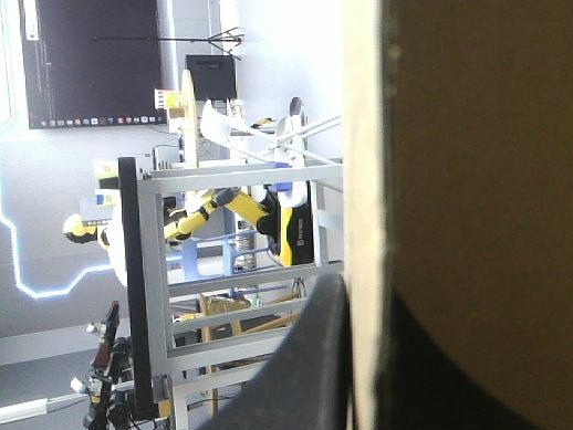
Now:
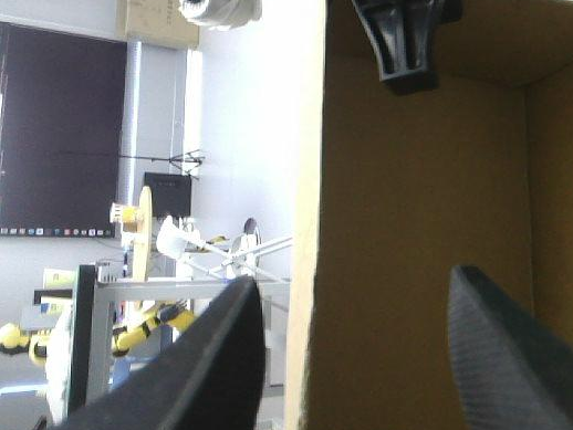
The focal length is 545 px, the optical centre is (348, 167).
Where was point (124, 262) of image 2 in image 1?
[179, 147]
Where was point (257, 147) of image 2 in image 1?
[296, 21]
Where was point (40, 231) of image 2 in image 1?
[94, 121]
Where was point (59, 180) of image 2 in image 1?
[103, 68]
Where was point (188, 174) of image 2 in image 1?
[230, 54]
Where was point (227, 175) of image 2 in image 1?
[268, 53]
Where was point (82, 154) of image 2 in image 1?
[121, 39]
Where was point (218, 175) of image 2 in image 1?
[259, 53]
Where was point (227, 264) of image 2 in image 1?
[273, 148]
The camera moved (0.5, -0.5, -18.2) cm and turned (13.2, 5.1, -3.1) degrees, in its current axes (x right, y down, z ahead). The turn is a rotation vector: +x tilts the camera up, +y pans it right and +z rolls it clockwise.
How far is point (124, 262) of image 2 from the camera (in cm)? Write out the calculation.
Same point in image 1: (179, 147)
Lens distortion: small
Without the rotation = (179, 147) rotated by (-13.2, -5.1, 3.1) degrees = (119, 264)
Parallax in x = 119 − 124 = -5 px, too small to triangulate
Depth by eye ≈ 494.4 cm
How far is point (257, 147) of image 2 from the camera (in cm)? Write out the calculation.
Same point in image 1: (296, 21)
Lens distortion: small
Without the rotation = (296, 21) rotated by (-13.2, -5.1, 3.1) degrees = (253, 145)
Parallax in x = 253 − 257 = -4 px, too small to triangulate
Depth by eye ≈ 364.6 cm
